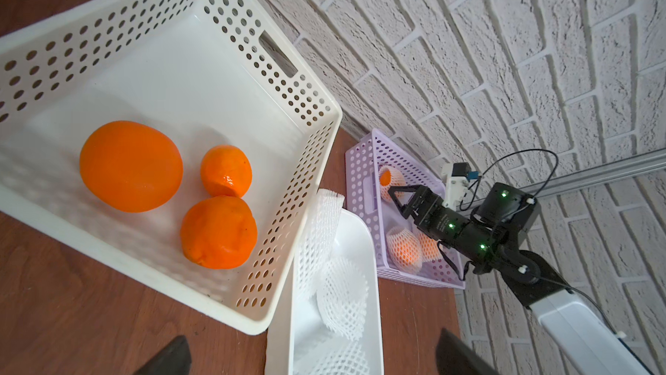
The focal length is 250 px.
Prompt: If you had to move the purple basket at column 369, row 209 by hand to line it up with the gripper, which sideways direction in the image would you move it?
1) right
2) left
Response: 2

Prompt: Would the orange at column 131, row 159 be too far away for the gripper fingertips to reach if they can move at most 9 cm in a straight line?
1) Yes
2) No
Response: 1

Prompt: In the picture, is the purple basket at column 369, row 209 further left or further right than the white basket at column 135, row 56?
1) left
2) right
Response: 2

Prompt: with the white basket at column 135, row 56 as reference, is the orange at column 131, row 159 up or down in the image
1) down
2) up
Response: 1

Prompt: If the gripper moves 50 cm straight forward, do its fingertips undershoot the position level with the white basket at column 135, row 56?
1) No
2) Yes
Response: 1

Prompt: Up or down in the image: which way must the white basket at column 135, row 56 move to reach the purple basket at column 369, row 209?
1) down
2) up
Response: 1

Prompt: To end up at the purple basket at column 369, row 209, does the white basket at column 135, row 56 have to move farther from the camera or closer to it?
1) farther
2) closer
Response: 1

